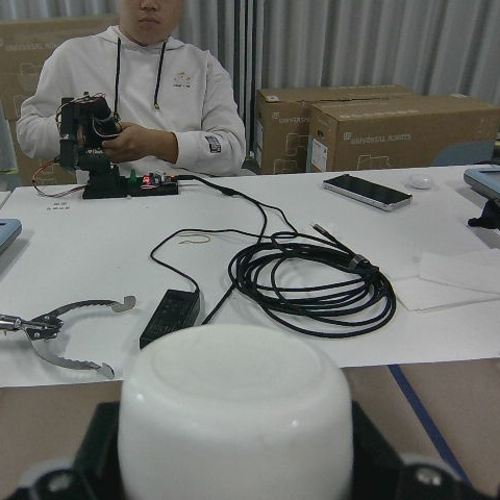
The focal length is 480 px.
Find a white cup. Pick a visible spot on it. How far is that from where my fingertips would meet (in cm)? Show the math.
Where the fingertips would meet: pixel (226, 424), depth ≈ 16.0 cm
White cup: pixel (235, 410), depth ≈ 10.4 cm
Forward = object depth - fingertip depth = 10.4 - 16.0 = -5.6 cm
Right of the fingertips ≈ -0.2 cm
Down from the fingertips ≈ -2.3 cm
Straight-line distance = √(forward² + right² + down²) = √((-5.6)² + (-0.2)² + (-2.3)²) = 6.1 cm
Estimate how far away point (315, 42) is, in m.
3.082
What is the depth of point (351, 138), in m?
2.478
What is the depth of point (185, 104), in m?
1.324
